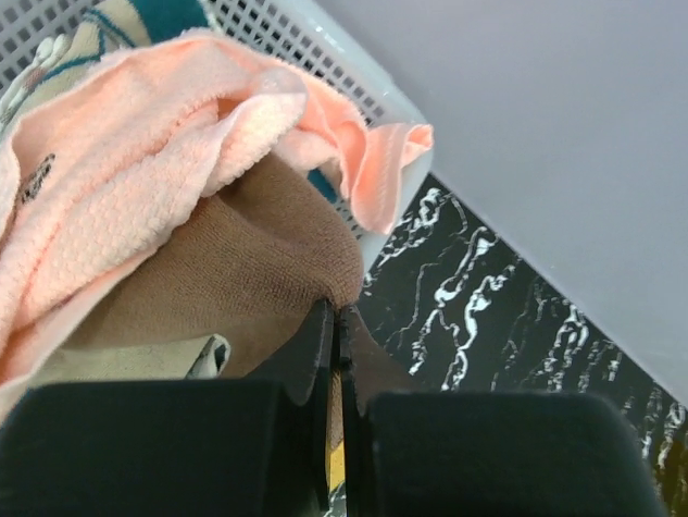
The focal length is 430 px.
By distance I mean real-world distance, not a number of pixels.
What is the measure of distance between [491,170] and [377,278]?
0.148m

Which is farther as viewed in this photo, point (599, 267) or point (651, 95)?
point (599, 267)

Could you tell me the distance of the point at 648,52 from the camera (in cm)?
24.4

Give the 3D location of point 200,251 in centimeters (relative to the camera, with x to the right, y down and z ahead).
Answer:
(-5.2, -0.2, 15.3)

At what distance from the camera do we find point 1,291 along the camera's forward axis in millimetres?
147

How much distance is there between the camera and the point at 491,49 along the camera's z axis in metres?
0.298

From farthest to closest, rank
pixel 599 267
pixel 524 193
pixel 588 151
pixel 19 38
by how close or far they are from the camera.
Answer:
pixel 599 267, pixel 524 193, pixel 588 151, pixel 19 38

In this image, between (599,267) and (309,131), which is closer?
(309,131)

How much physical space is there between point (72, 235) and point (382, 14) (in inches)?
11.04

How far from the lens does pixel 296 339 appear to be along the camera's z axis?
0.355 ft

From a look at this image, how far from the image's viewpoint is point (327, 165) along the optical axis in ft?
0.998

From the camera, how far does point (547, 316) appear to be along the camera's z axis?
486 millimetres

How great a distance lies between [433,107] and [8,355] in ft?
1.128

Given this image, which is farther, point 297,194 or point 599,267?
point 599,267

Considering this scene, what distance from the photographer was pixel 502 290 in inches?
18.30

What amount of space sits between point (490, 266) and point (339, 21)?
0.285 meters

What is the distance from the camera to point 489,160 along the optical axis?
0.391 m

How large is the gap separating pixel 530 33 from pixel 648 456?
533mm

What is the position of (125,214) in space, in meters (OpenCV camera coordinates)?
(-0.076, -0.015, 0.146)

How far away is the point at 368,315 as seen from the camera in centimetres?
39.7

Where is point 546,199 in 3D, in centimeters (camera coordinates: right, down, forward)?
(18.7, -5.4, 39.1)

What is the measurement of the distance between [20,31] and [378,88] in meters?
0.222

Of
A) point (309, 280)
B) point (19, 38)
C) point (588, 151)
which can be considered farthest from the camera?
point (588, 151)
